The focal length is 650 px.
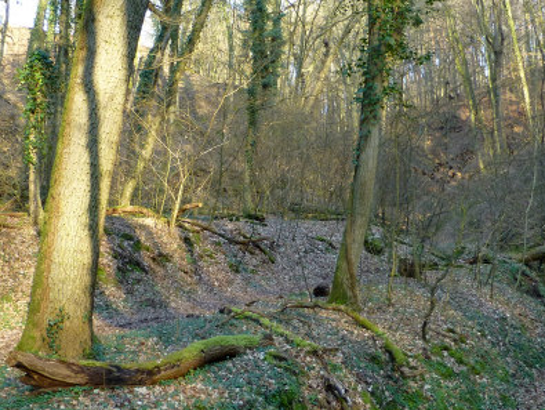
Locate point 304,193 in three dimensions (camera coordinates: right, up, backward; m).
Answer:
(1.12, 0.41, -23.02)

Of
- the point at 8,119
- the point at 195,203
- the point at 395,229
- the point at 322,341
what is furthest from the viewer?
the point at 8,119

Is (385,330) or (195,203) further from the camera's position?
(195,203)

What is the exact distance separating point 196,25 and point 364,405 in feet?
38.3

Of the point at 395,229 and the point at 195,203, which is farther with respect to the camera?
the point at 195,203

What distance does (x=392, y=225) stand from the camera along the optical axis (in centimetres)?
1323

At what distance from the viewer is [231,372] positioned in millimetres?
7679

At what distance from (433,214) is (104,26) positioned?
967 centimetres

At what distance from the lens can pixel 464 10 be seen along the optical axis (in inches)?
1408

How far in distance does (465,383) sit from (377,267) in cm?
686

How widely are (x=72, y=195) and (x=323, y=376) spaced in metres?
3.84

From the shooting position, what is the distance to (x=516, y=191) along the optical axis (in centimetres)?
2287

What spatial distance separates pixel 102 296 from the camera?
12.0 metres

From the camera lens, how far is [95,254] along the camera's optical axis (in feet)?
23.6

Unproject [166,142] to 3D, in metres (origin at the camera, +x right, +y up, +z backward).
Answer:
(-2.80, 1.64, -16.95)

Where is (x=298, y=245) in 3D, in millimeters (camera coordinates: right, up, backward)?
(714, -1088, -17873)

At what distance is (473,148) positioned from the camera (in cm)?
3808

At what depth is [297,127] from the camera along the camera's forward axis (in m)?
22.9

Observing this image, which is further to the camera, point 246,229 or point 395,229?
point 246,229

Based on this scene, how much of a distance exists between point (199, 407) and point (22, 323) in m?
4.61

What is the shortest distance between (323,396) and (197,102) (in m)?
27.1

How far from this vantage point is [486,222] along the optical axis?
76.6 feet

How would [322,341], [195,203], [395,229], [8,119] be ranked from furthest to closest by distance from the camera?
[8,119] > [195,203] > [395,229] > [322,341]
